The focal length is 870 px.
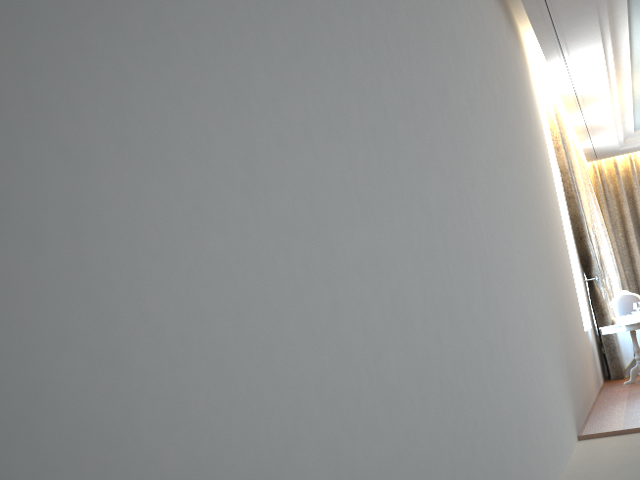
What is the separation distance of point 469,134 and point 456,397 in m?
2.07

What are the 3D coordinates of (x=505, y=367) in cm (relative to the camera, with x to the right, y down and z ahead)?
(96, 67, 447)

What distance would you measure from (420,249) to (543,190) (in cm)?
600

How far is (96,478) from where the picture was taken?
3.93ft

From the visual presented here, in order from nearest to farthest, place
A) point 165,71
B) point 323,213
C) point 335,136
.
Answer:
1. point 165,71
2. point 323,213
3. point 335,136

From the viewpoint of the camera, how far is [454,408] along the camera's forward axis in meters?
3.23

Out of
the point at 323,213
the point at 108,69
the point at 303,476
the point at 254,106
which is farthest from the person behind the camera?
the point at 323,213

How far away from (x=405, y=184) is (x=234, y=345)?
5.50ft

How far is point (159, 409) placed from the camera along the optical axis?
4.52ft

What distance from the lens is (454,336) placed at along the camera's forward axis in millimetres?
3480

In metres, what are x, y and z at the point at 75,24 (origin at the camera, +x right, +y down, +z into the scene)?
(-0.38, -0.34, 1.38)

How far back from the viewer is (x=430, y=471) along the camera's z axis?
275cm

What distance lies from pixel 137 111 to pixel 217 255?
321 millimetres

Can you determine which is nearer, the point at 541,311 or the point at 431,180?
the point at 431,180

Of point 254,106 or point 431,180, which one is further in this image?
point 431,180

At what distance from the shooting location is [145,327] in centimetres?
139

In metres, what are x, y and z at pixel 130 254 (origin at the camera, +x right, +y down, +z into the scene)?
(-0.30, 0.02, 1.39)

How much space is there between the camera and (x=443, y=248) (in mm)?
3629

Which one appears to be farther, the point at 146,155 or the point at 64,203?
the point at 146,155

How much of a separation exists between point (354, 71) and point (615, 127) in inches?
519

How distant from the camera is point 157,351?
1.41 metres

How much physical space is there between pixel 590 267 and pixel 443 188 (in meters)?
9.01

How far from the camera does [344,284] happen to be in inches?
91.9
